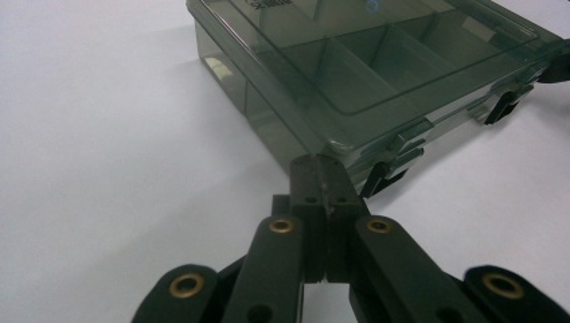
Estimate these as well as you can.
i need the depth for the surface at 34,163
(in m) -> Close to 0.126m.
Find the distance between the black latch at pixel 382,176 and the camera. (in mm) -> Approximately 108mm.
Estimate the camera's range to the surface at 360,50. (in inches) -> Maybe 6.7in.
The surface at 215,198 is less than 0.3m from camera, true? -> yes
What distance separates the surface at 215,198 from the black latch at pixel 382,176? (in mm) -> Roughly 71mm.
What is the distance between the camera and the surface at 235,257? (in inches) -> Roughly 4.6in.
